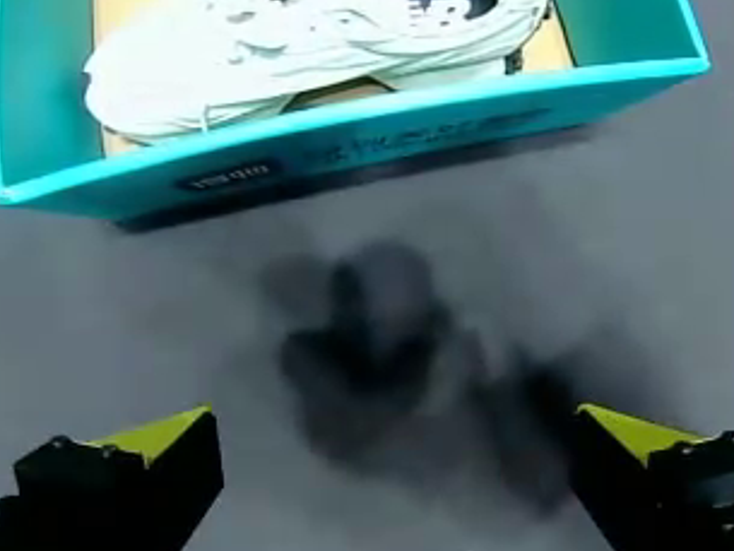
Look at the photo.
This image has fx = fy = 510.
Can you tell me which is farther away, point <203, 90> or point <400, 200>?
point <400, 200>
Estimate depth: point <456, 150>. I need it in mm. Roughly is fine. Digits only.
341
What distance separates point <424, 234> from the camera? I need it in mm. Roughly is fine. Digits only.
343
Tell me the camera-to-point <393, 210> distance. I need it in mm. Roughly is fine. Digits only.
341
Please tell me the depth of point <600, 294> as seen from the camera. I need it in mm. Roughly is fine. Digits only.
353
